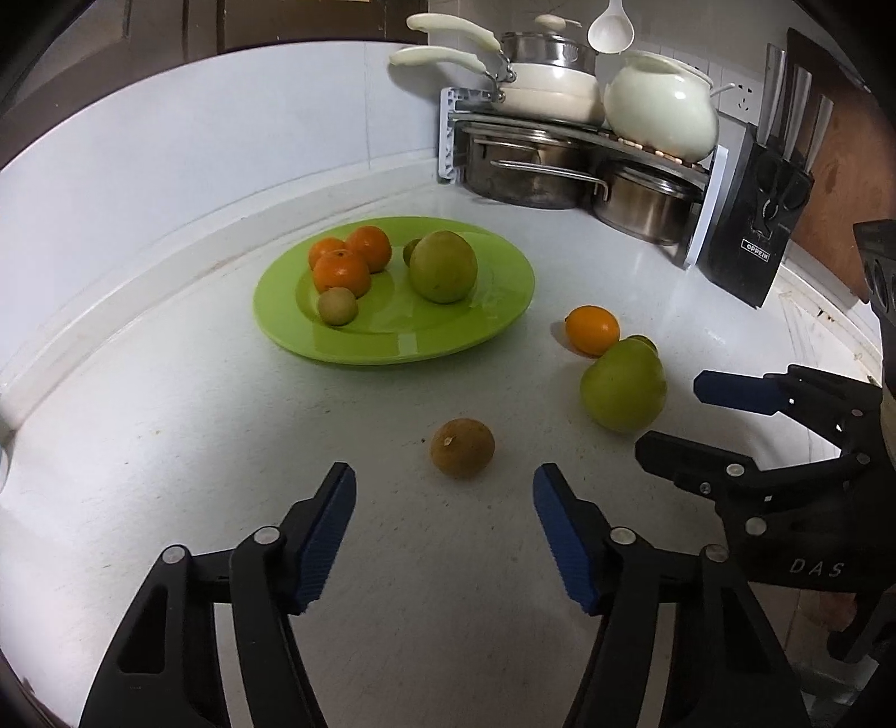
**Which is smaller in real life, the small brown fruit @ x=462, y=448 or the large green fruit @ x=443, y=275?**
the small brown fruit

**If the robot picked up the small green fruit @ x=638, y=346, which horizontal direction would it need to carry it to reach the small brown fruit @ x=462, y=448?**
left

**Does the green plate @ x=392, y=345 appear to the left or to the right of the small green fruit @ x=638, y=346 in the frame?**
left

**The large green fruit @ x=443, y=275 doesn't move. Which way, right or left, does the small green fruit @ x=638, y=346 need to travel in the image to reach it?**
left

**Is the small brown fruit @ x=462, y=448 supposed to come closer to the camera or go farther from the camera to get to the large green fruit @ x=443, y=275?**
farther

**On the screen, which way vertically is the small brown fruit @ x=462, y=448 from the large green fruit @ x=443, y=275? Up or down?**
down

